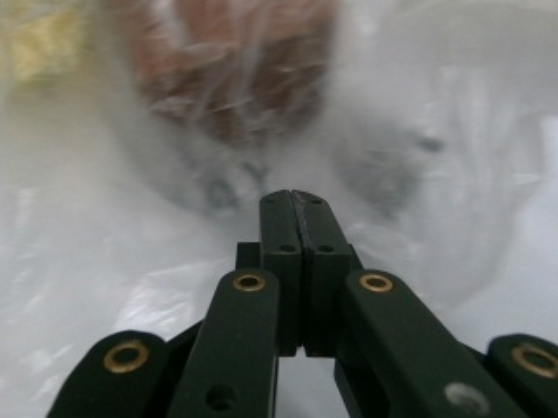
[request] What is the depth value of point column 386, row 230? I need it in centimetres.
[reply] I'd say 12.0 centimetres.
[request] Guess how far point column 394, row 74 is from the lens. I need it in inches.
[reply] Estimated at 5.9 inches.
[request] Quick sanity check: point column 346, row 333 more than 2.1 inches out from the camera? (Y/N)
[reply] Y
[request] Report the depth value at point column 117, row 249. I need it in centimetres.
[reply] It's roughly 11.3 centimetres from the lens.
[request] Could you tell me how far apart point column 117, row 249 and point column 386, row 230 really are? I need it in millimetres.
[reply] approx 83 millimetres
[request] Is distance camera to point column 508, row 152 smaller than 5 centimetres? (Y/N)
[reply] N
